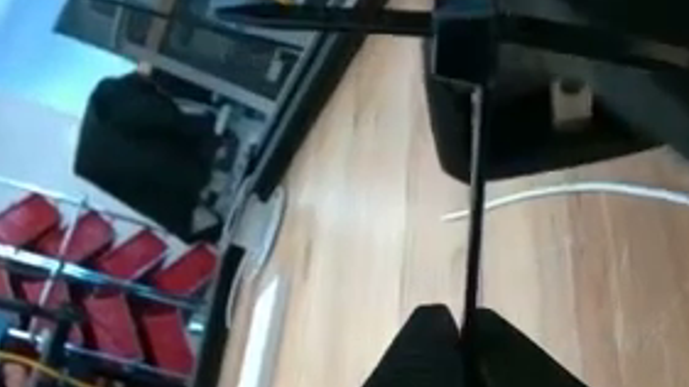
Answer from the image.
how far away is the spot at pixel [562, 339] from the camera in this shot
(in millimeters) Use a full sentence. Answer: From the lens, the spot at pixel [562, 339] is about 219 millimetres away.
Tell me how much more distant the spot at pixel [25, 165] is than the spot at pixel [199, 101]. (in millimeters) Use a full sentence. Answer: The depth of the spot at pixel [25, 165] minus the depth of the spot at pixel [199, 101] comes out to 537 millimetres.
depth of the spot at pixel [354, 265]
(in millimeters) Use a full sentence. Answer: The distance from the camera to the spot at pixel [354, 265] is 426 millimetres.
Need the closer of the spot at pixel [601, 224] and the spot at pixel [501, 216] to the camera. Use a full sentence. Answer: Of the spot at pixel [501, 216] and the spot at pixel [601, 224], the one nearer the lens is the spot at pixel [601, 224].
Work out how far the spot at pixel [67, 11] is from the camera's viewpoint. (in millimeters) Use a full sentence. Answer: Along the camera's viewing axis, the spot at pixel [67, 11] is 3872 millimetres out.
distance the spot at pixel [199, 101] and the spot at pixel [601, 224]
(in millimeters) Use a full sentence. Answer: Going straight from the spot at pixel [199, 101] to the spot at pixel [601, 224] covers 2954 millimetres.
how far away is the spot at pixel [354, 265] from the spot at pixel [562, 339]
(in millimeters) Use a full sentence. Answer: The real-world distance between the spot at pixel [562, 339] and the spot at pixel [354, 265] is approximately 214 millimetres.
